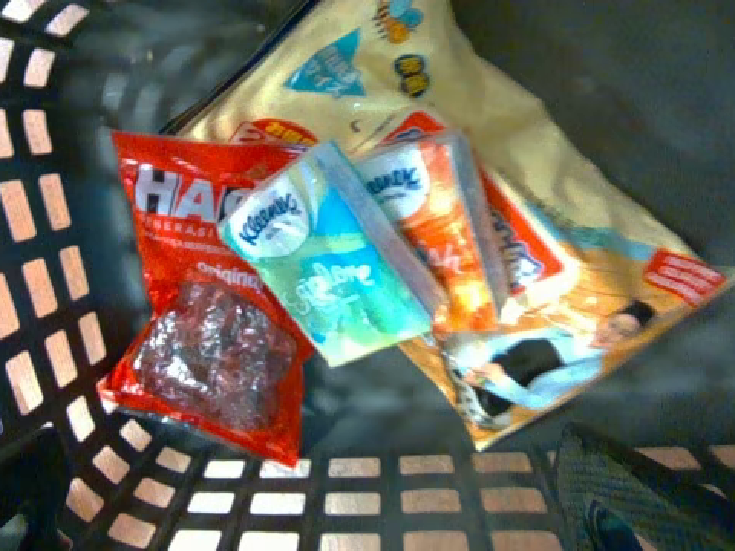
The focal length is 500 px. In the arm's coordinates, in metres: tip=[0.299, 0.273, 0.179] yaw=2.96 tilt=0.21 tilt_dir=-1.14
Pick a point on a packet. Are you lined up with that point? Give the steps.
Packet: at (308, 230)
Where the gripper would land: (343, 300)
Offset right in the picture ≈ -0.013 m
Offset up in the picture ≈ 0.026 m
Picture right, in the arm's axes = (cos(yaw), sin(yaw)) = (cos(2.96), sin(2.96)) = (-0.984, 0.181)
Picture up, in the arm's axes = (-sin(yaw), cos(yaw)) = (-0.181, -0.984)
Move = offset right × picture right + offset up × picture up = -0.013 × (-0.984, 0.181) + 0.026 × (-0.181, -0.984) = (0.008, -0.028) m
Goal = tip + move = (0.299, 0.273) + (0.008, -0.028) = (0.307, 0.245) m
Distance to move = √(0.008² + (-0.028)²) = 0.029 m
Lined up (within 0.02 m)? 0.029 ≥ 0.02, so no
